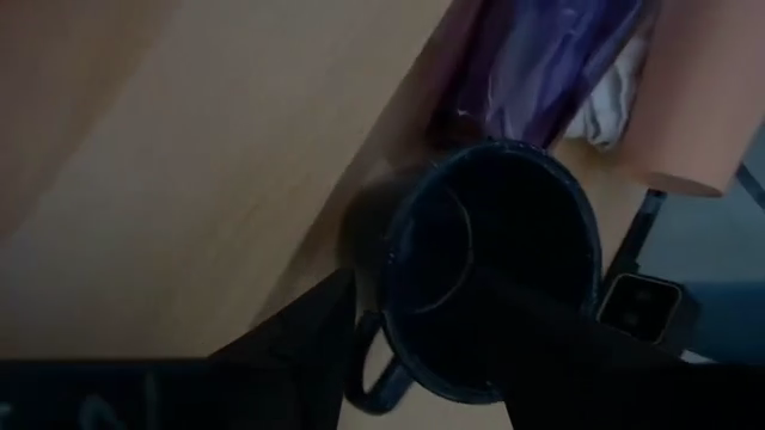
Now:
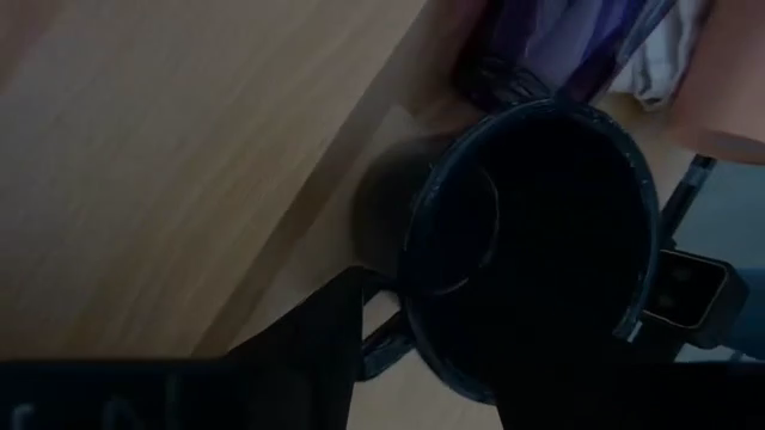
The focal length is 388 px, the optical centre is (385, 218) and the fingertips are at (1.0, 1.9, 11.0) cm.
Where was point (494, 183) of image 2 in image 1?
[465, 208]
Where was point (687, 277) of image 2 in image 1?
[648, 299]
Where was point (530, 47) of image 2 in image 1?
[492, 109]
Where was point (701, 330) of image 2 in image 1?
[662, 344]
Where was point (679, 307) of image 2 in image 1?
[640, 324]
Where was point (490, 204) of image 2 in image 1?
[463, 229]
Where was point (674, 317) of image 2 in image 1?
[637, 333]
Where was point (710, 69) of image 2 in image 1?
[647, 118]
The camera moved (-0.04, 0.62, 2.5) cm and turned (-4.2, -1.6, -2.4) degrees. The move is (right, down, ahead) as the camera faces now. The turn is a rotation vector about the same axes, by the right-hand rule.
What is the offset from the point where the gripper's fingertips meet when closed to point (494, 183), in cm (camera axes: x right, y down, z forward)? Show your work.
In image 1: (465, 208)
Lens distortion: small
Without the rotation = (465, 208) rotated by (4.2, 1.6, 2.4) degrees = (478, 183)
Shift in x = 478 - 494 = -16 px
Pixels from centre = 478 - 385 = 93 px
Depth = (focal length · move right - pixels from centre · move ahead) / shift = (388 · (-0.04) - 93 · 2.5) / (-16) = (-15.52 - 232.5) / (-16) = -248.02 / (-16) = 15.5 cm
Right of the camera = (x - centre x) · depth / focal length = (494 - 385) · 15.5 / 388 = 4.4 cm
Down from the camera = (y - centre y) · depth / focal length = (183 - 218) · 15.5 / 388 = -1.4 cm
Offset = (right, down, depth) - fingertips = (4.4, -1.4, 15.5) - (1.0, 1.9, 11.0) = (3.4, -3.3, 4.5) cm
Would the fingertips close on that exact spot? no
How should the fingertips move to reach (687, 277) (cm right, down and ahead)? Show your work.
In image 1: (648, 299)
Lens distortion: small
Without the rotation = (648, 299) rotated by (4.2, 1.6, 2.4) degrees = (657, 282)
Shift in x = 657 - 687 = -30 px
Pixels from centre = 657 - 385 = 272 px
Depth = (focal length · move right - pixels from centre · move ahead) / shift = (388 · (-0.04) - 272 · 2.5) / (-30) = (-15.52 - 680) / (-30) = -695.52 / (-30) = 23.2 cm
Right of the camera ≈ 18.4 cm
Down from the camera ≈ 3.6 cm
Offset = (right, down, depth) - fingertips = (18.4, 3.6, 23.2) - (1.0, 1.9, 11.0) = (17.4, 1.7, 12.2) cm
Would the fingertips close on that exact spot? no
